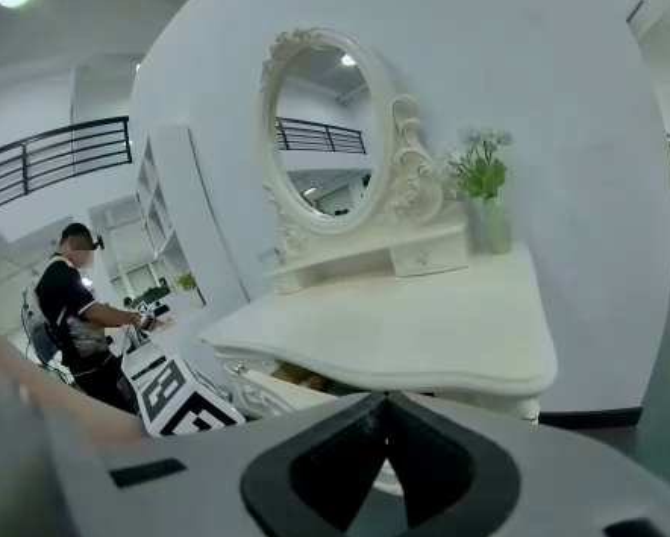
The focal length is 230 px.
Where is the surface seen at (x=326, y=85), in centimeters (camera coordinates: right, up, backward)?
(-5.1, 57.2, -62.7)

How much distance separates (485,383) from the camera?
0.157 metres

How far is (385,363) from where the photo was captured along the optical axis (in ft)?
0.798

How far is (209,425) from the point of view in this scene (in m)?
0.178

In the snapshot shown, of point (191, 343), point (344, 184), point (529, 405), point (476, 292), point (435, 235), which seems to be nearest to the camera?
point (529, 405)

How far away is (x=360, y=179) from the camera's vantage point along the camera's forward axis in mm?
668

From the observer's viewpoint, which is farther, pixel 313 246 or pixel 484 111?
pixel 313 246

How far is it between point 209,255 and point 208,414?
134.4cm

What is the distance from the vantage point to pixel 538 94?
303 millimetres

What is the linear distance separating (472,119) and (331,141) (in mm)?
427

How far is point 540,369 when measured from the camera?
131 millimetres

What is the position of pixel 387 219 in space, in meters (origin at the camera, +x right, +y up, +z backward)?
(0.142, 0.139, -0.616)

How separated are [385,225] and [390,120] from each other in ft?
0.901

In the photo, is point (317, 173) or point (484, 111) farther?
point (317, 173)

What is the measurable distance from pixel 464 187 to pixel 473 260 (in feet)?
0.530

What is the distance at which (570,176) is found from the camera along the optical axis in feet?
1.038

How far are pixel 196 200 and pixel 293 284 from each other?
984 millimetres

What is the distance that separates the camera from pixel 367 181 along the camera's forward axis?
0.653 metres

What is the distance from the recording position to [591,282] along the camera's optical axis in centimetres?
33.5

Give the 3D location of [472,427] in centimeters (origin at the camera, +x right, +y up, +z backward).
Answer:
(4.5, -5.6, -6.0)

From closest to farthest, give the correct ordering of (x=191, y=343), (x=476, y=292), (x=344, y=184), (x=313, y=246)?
1. (x=476, y=292)
2. (x=344, y=184)
3. (x=313, y=246)
4. (x=191, y=343)

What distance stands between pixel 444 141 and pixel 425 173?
97mm

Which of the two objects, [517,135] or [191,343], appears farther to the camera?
[191,343]
